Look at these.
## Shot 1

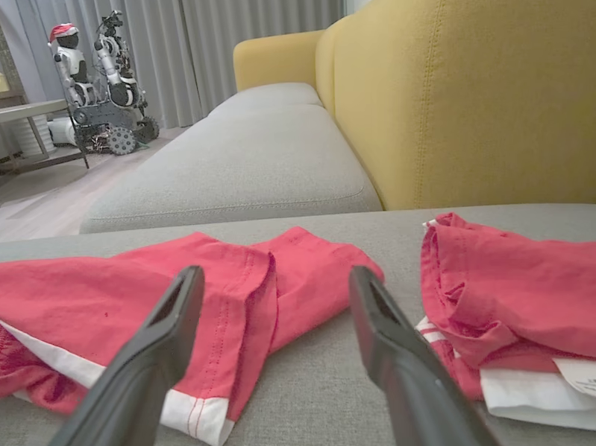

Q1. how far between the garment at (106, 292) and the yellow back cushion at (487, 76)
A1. 50.9 cm

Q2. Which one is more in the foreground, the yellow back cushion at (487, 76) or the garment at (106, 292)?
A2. The garment

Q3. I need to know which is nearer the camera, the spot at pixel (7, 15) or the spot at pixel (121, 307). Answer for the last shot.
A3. The spot at pixel (121, 307)

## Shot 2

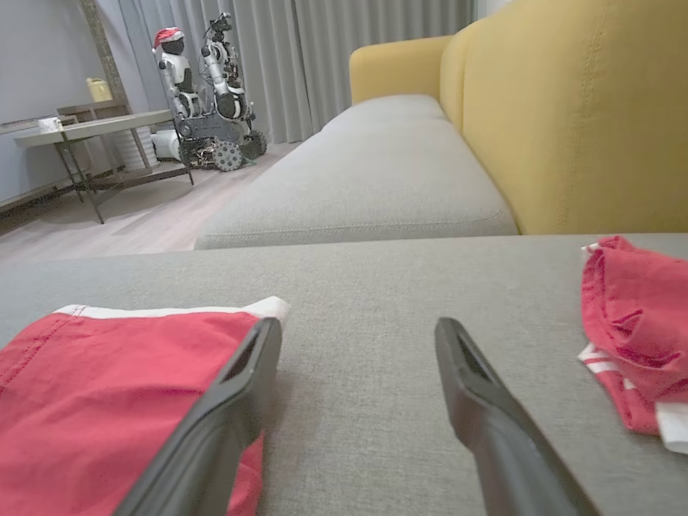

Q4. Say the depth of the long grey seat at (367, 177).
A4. 75.7 cm

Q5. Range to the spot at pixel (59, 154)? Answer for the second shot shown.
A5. 240.4 cm

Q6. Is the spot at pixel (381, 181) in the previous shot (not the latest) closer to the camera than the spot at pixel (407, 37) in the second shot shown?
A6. Yes

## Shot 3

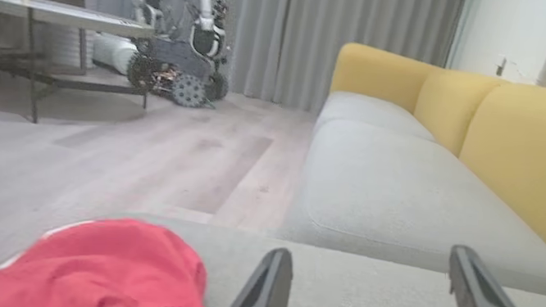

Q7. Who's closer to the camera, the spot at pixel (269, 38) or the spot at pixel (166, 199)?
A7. The spot at pixel (166, 199)

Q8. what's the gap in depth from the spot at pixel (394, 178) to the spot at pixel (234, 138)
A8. 147.4 cm

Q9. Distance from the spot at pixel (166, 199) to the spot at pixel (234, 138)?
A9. 96.0 cm

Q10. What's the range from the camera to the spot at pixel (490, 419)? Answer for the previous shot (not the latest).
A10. 7.4 cm

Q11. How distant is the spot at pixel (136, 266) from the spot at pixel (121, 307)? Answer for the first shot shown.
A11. 3.0 cm

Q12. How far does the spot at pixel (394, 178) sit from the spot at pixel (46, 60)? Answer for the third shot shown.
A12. 289.6 cm

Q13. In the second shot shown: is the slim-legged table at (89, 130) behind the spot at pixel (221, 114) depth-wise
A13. No

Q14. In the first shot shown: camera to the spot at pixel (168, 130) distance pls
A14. 356.6 cm

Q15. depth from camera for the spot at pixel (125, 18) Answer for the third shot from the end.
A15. 329.0 cm

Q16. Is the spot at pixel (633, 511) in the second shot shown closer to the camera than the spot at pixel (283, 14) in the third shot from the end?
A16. Yes

